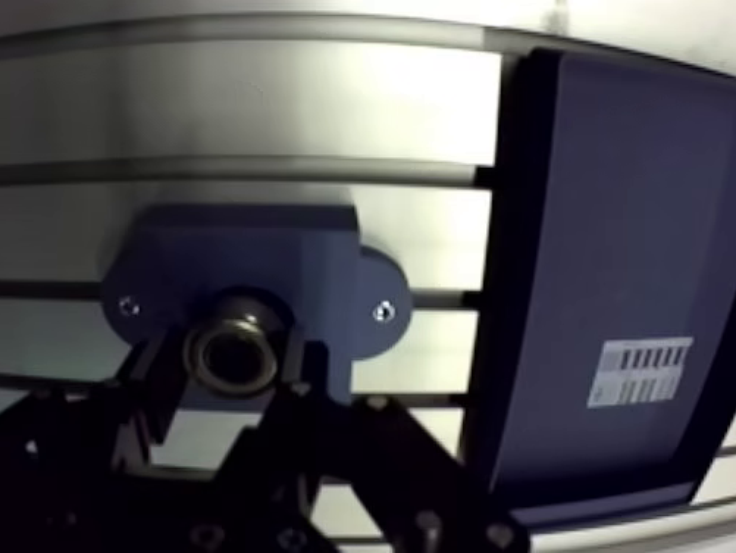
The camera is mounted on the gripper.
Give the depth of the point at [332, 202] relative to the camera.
roughly 19.9 centimetres
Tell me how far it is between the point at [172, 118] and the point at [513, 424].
roughly 19.0 centimetres
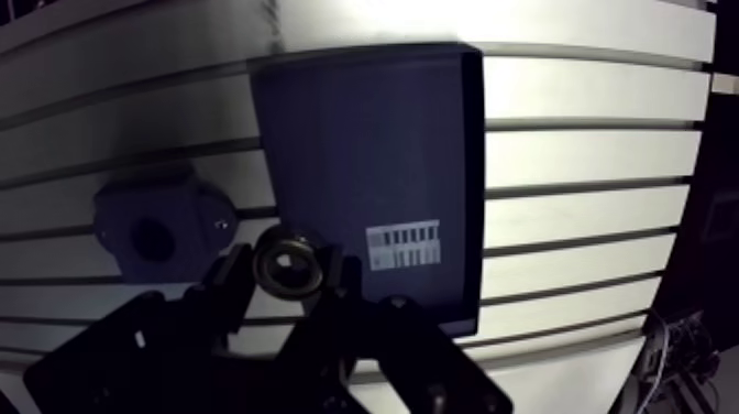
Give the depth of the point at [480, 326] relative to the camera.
roughly 34.7 centimetres
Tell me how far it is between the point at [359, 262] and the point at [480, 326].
roughly 21.9 centimetres
